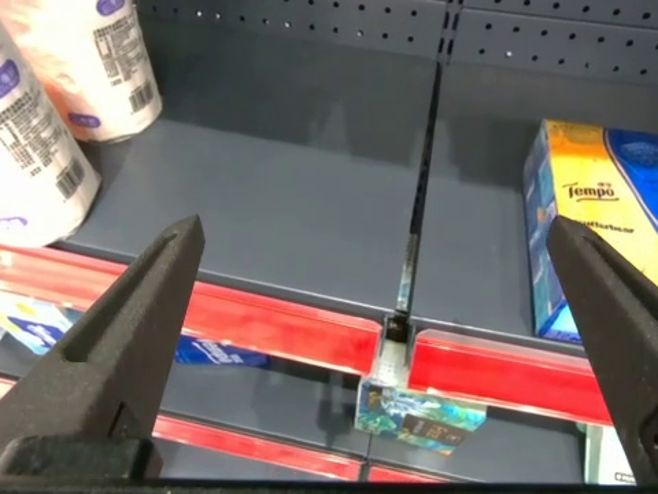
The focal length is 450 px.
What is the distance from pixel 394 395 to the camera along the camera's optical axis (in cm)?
48.1

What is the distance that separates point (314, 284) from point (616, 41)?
0.362 meters

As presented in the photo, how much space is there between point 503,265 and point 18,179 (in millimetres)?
304

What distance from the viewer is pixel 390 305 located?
282mm

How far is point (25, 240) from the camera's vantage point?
0.298 m

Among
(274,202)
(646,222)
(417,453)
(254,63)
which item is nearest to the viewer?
(646,222)

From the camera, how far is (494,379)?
27.4 centimetres

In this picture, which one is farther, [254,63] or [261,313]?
[254,63]

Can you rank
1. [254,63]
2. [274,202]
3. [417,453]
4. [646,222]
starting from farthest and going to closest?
[417,453], [254,63], [274,202], [646,222]

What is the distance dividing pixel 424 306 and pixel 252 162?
17.5 centimetres

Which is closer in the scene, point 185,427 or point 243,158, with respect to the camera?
point 243,158

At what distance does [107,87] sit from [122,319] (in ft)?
1.018

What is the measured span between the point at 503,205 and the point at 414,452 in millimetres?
431

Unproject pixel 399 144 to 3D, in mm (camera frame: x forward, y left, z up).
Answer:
(373, -59, 84)

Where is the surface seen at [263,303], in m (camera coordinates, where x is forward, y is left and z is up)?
(0.280, 0.040, -0.035)

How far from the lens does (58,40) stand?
11.95 inches

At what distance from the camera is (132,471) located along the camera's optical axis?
2.36 inches

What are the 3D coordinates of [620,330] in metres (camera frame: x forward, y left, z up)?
(0.089, -0.058, -0.017)

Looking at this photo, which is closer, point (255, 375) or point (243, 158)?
point (243, 158)

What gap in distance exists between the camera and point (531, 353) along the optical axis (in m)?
0.261

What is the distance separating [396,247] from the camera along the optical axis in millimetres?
309

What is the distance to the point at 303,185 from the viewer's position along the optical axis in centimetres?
34.3

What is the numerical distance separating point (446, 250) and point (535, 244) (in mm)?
57
